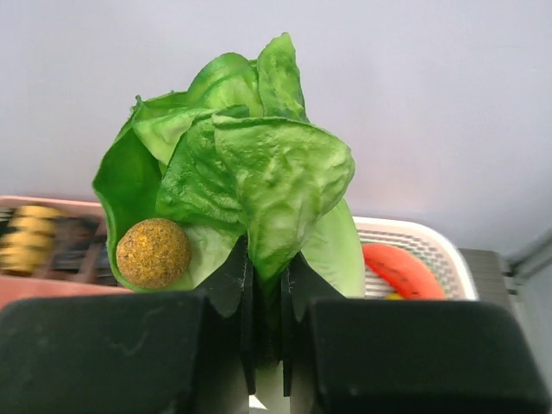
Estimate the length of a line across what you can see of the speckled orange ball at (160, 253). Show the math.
Physical size ~ 2.7 cm
Edge pixels: (116, 253), (191, 253)
Size in the image = 191 - 116 = 75 px
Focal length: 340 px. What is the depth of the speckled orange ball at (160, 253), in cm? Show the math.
Distance = focal length * physical size / size in the image = 340 * 2.7 / 75 = 12.2 cm
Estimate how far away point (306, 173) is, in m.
0.10
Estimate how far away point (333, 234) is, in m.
0.14
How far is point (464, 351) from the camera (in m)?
0.03
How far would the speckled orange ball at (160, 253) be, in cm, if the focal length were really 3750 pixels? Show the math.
Distance = focal length * physical size / size in the image = 3750 * 2.7 / 75 = 135.0 cm
